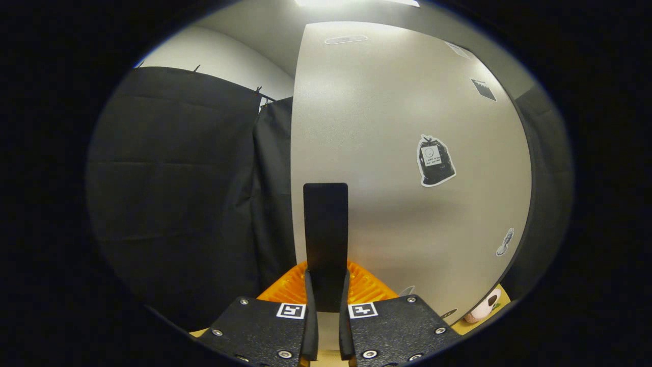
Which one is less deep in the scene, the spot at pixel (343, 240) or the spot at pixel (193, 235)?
The spot at pixel (343, 240).
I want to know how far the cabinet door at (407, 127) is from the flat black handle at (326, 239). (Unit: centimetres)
15.1 centimeters.
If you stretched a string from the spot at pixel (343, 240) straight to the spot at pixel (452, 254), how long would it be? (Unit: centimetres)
15.0 centimeters.
